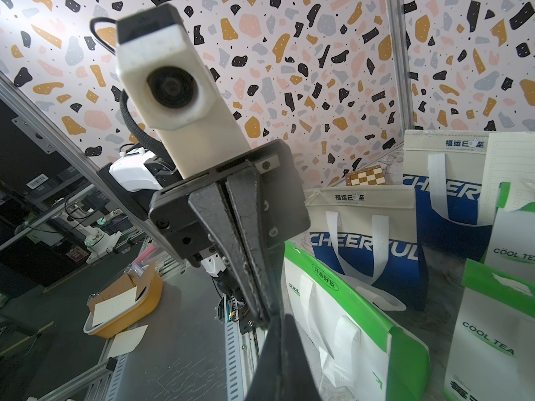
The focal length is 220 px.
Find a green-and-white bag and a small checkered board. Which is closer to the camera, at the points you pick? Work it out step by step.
Green-and-white bag: pixel (375, 360), depth ≈ 23.9 cm
Small checkered board: pixel (370, 176), depth ≈ 74.4 cm
Depths: 23.9 < 74.4
Closer: green-and-white bag
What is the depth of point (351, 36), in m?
0.70
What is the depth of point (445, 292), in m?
0.45
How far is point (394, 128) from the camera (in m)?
0.88
